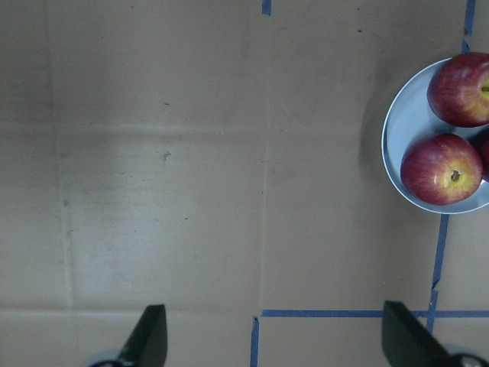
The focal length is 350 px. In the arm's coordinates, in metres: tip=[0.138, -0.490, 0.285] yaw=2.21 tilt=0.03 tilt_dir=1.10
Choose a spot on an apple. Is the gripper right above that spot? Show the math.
Apple: at (442, 164)
Spot straight below the gripper: (253, 202)
Offset right in the image: about 0.195 m
Offset up in the image: about 0.048 m
Image right, in the arm's axes = (cos(yaw), sin(yaw)) = (cos(2.21), sin(2.21)) = (-0.597, 0.803)
Image up, in the arm's axes = (-sin(yaw), cos(yaw)) = (-0.803, -0.597)
Move = offset right * image right + offset up * image up = 0.195 * (-0.597, 0.803) + 0.048 * (-0.803, -0.597) = (-0.155, 0.128) m
Goal = tip + move = (0.138, -0.490) + (-0.155, 0.128) = (-0.017, -0.362) m
Length of the move = sqrt((-0.155)^2 + 0.128^2) = 0.201 m
Lined up (within 0.02 m)? 0.201 >= 0.02, so no
